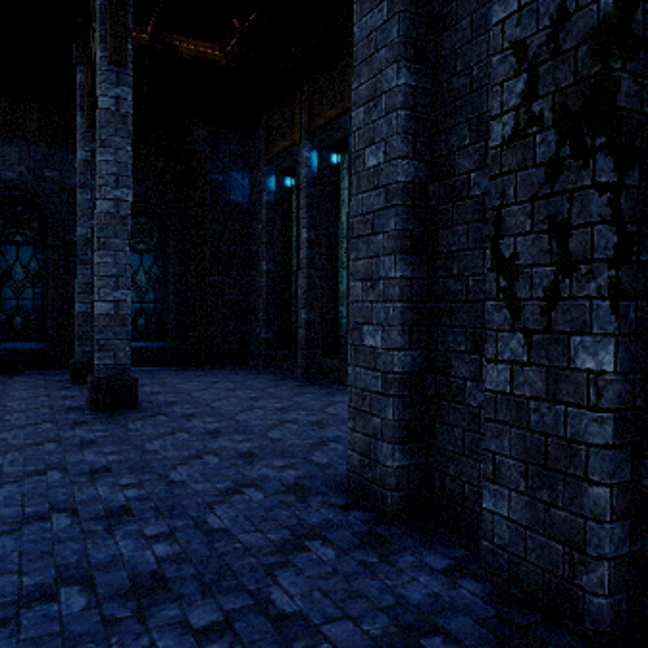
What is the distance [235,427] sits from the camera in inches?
348

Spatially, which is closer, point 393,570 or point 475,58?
point 393,570

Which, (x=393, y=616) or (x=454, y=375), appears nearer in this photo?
(x=393, y=616)

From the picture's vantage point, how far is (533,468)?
3.32 m

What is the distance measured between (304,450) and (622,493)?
4.76 meters

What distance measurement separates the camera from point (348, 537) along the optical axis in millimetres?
4459

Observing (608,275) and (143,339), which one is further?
(143,339)

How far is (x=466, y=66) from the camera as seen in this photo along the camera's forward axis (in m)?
4.40

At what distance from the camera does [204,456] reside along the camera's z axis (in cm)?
709

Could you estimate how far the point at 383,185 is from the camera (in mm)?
4928

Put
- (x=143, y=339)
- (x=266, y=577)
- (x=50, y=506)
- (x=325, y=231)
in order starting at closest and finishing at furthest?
1. (x=266, y=577)
2. (x=50, y=506)
3. (x=325, y=231)
4. (x=143, y=339)

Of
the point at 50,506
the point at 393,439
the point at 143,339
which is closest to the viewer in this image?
the point at 393,439

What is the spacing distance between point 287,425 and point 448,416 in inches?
184

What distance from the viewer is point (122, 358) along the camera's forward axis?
34.6ft

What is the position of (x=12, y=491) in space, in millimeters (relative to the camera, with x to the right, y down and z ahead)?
(-2689, 1482, 5860)

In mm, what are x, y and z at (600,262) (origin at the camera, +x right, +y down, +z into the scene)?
(1384, -306, 2896)

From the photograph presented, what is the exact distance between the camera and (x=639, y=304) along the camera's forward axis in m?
2.94

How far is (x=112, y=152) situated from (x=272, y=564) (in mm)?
8275

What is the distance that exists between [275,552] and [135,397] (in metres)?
6.90

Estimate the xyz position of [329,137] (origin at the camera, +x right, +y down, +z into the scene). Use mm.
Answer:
(227, -4203, 14040)

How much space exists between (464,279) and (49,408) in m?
8.44

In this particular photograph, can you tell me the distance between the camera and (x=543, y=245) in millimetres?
3265

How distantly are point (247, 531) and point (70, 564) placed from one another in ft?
3.77
